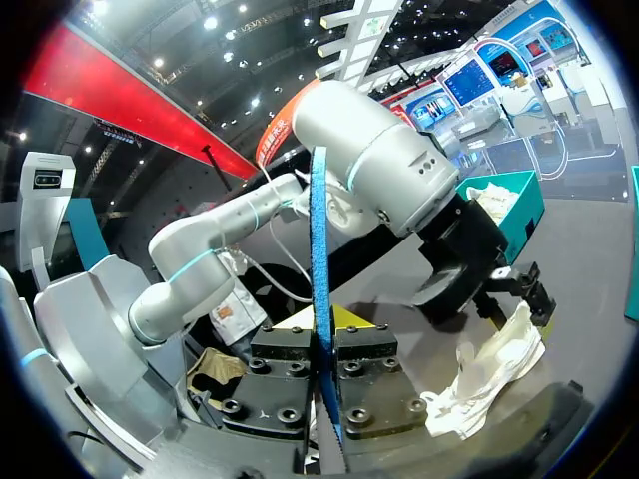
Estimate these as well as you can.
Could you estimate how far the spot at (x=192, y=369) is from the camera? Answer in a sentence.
From where the picture was taken, the spot at (x=192, y=369) is about 51.7 in away.
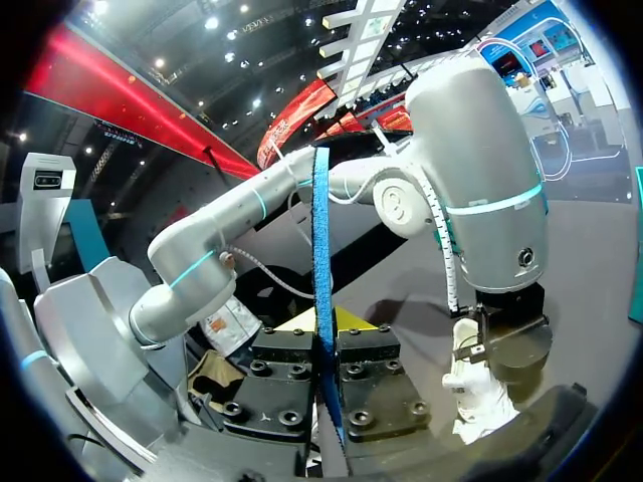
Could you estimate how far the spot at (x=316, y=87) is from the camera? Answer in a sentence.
From where the picture was taken, the spot at (x=316, y=87) is about 222.0 in away.
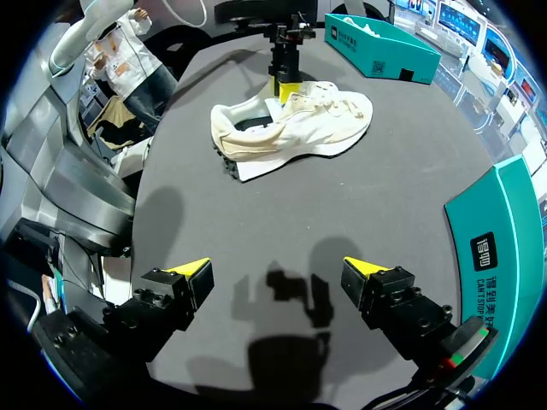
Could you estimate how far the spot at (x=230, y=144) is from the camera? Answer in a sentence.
From where the picture was taken, the spot at (x=230, y=144) is about 10.5 in away.
